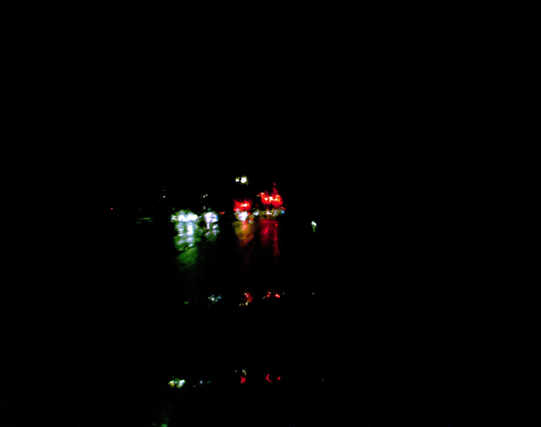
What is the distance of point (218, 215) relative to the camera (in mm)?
28869

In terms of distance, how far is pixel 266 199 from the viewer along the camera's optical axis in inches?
2717

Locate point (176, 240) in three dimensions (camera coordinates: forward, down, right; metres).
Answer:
(11.36, 1.59, -5.50)

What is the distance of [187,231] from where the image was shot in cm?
1693

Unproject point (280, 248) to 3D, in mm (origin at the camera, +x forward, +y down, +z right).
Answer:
(8863, 1562, 287)

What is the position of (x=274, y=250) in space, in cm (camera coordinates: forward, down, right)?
(839, 158, -1)

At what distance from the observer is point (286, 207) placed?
69246 millimetres

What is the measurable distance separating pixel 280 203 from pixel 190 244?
5968 centimetres

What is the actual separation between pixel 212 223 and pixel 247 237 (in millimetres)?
17219

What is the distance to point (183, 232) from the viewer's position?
1607cm

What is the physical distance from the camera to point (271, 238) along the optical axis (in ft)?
41.3

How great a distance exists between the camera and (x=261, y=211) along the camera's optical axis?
259 ft

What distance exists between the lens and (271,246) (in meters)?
9.34

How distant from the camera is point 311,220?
14183 millimetres

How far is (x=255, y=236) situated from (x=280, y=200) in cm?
5637

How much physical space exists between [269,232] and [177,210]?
42690 millimetres
